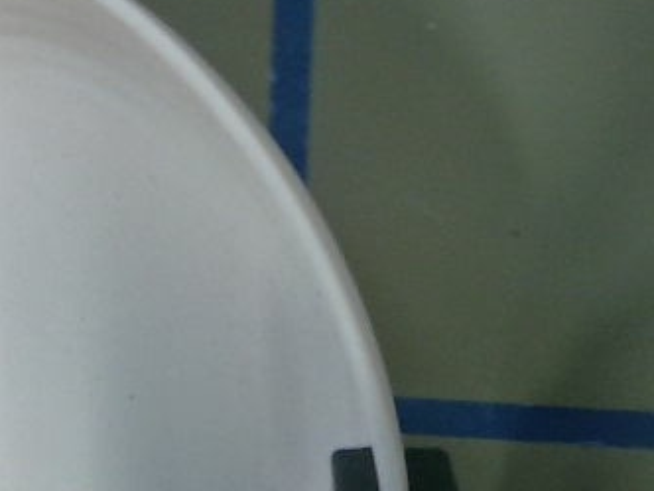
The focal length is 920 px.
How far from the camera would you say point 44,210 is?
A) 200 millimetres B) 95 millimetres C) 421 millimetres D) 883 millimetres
A
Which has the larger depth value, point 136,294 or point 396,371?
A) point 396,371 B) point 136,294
A
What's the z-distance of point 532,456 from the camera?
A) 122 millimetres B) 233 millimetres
B
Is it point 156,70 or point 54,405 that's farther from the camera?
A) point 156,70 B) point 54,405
B
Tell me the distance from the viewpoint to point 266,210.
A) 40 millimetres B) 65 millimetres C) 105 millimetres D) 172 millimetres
D
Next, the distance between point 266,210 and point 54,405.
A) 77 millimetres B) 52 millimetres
A
